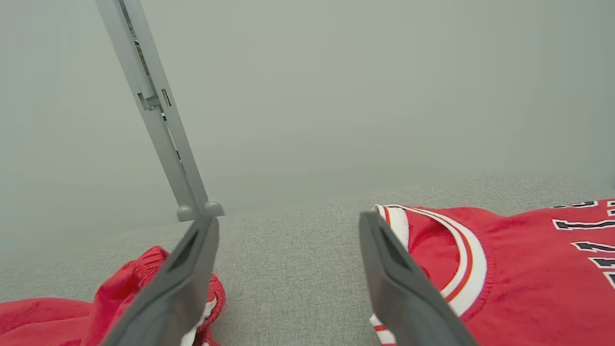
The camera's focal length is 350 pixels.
**Can you estimate how far the point at [236, 174] is from the point at [466, 88]?
Options: 247 millimetres | 490 millimetres**
490 millimetres

**How far away from the viewer does the point at [236, 174] sit?
Options: 414 millimetres | 768 millimetres | 223 millimetres | 1427 millimetres**
768 millimetres

**Give me the range from the camera to the point at [85, 278].
Options: 360 millimetres | 256 millimetres**
360 millimetres

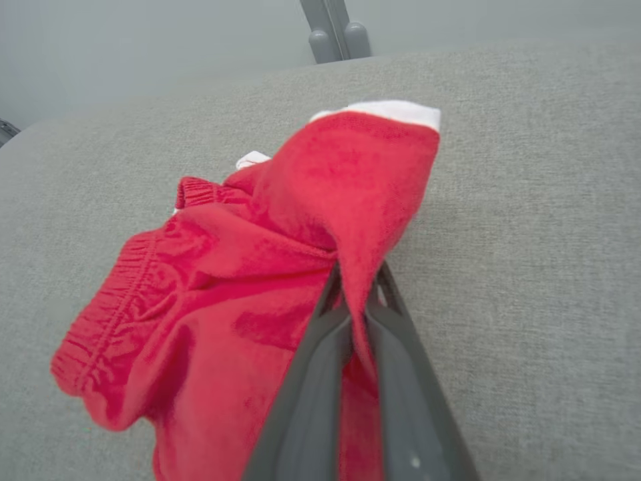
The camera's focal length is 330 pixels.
**Can you estimate how far the point at [539, 258] is from the point at [5, 15]?
Options: 531 millimetres | 1029 millimetres | 274 millimetres | 1995 millimetres**
1029 millimetres

**How far away from the viewer does the point at [633, 205] sit?
Options: 148 millimetres | 75 millimetres**
148 millimetres

**Give me the range from the camera to the point at [539, 258].
Options: 48 millimetres | 27 millimetres | 85 millimetres | 152 millimetres**
152 millimetres

